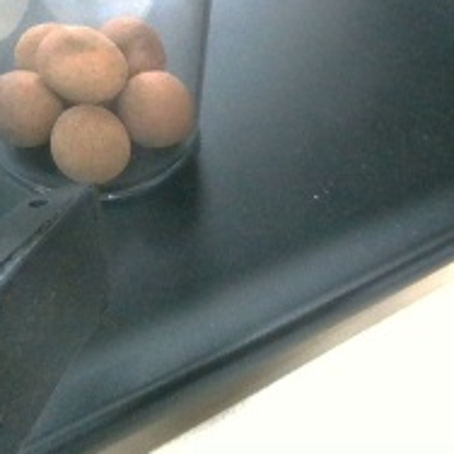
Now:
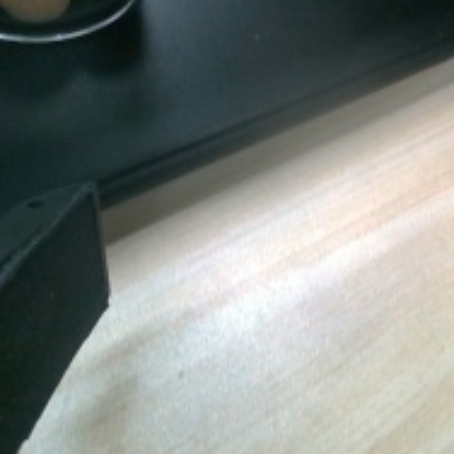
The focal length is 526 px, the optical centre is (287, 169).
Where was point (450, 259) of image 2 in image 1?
out of view
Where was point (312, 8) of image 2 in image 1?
[373, 158]
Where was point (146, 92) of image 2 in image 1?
[198, 262]
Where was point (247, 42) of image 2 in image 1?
[305, 199]
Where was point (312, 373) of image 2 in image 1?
out of view
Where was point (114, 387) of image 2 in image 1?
out of view
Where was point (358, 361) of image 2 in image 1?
out of view
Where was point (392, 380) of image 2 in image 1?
out of view
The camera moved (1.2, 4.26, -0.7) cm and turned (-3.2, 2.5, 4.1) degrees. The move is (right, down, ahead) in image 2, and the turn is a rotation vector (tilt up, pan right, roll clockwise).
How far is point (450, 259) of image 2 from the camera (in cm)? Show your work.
In image 1: out of view, so can't triangulate
Depth ~ 15.2 cm
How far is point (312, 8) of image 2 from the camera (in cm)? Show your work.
In image 1: (373, 158)
Lens distortion: small
With the camera's turn undone = (373, 158) rotated by (3.2, -2.5, -4.1) degrees = (348, 123)
Shift in y = 123 - 8 = 115 px
Pixels from centre = 123 - 169 = -46 px
Depth = (focal length * move down - pixels from centre * move ahead) / shift = (526 * 4.26 - (-46) * (-0.7)) / 115 = (2240.76 - 32.2) / 115 = 2208.56 / 115 = 19.2 cm
